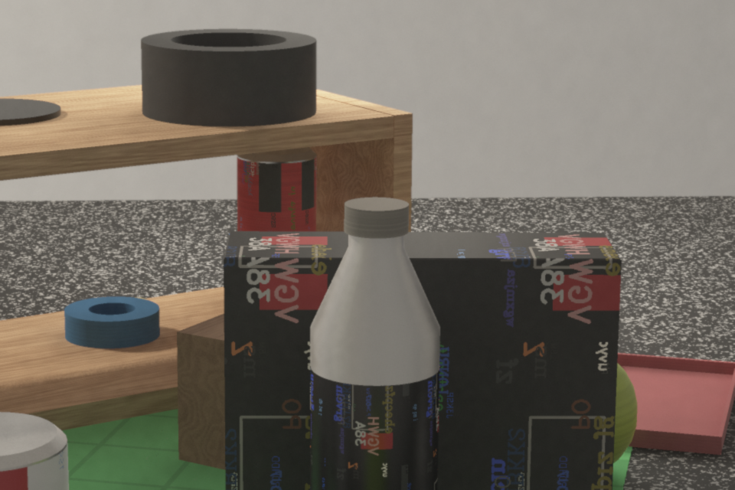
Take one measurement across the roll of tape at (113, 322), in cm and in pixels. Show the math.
Actual size ≈ 6.4 cm
Edge pixels: (64, 322), (159, 322)
Size in the image = 159 - 64 = 95 px
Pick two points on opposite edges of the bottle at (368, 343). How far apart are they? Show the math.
Actual size ≈ 6.0 cm
Edge pixels: (311, 343), (439, 343)
Size in the image = 439 - 311 = 128 px
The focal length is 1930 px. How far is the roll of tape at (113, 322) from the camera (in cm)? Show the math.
Distance from the camera = focal length * actual size / size in the image = 1930 * 6.4 / 95 = 130.0 cm
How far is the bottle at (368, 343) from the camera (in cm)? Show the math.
Distance from the camera = focal length * actual size / size in the image = 1930 * 6.0 / 128 = 90.5 cm
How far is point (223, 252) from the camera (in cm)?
163.9
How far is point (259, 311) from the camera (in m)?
0.96
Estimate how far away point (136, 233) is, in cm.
170.6
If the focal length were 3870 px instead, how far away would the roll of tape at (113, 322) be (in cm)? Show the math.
Distance from the camera = focal length * actual size / size in the image = 3870 * 6.4 / 95 = 260.7 cm
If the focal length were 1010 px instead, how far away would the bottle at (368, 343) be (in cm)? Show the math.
Distance from the camera = focal length * actual size / size in the image = 1010 * 6.0 / 128 = 47.3 cm
